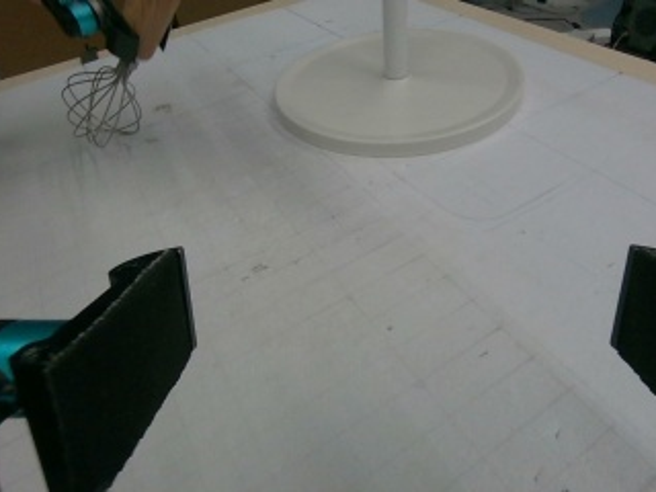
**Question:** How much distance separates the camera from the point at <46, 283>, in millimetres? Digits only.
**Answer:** 269

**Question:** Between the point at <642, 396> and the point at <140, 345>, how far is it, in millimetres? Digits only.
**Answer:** 188

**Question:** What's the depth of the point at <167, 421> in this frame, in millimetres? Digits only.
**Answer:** 195

